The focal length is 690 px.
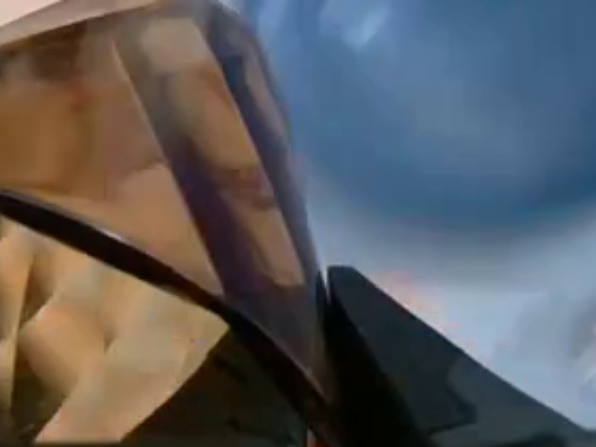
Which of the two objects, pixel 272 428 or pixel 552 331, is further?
pixel 552 331

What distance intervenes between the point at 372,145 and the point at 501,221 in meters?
0.076

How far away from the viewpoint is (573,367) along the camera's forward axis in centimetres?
31.2

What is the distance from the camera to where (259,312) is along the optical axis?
0.282 ft

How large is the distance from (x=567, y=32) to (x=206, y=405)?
317 mm

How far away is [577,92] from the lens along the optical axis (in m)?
0.326

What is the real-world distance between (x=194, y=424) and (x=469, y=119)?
0.307 meters

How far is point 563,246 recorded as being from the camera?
12.63 inches

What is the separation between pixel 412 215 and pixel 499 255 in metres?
0.046

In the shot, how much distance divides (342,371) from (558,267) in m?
0.260

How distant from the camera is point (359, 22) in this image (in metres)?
0.376

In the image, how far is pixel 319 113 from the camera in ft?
1.244

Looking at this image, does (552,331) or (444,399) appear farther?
(552,331)

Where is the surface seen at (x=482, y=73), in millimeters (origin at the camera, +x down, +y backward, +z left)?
(-75, -345, -91)

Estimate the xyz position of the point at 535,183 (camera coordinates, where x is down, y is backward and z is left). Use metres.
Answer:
(-0.019, -0.328, -0.110)

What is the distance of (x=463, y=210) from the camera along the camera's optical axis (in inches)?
13.43

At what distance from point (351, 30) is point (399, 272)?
0.444 feet

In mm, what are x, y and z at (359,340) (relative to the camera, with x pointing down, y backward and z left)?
(13, -81, -7)

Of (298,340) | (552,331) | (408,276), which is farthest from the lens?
(408,276)

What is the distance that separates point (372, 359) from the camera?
0.076m

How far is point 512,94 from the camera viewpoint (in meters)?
0.339

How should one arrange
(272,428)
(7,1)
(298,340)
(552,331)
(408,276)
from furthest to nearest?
(7,1), (408,276), (552,331), (298,340), (272,428)

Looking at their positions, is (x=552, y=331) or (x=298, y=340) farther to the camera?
(x=552, y=331)
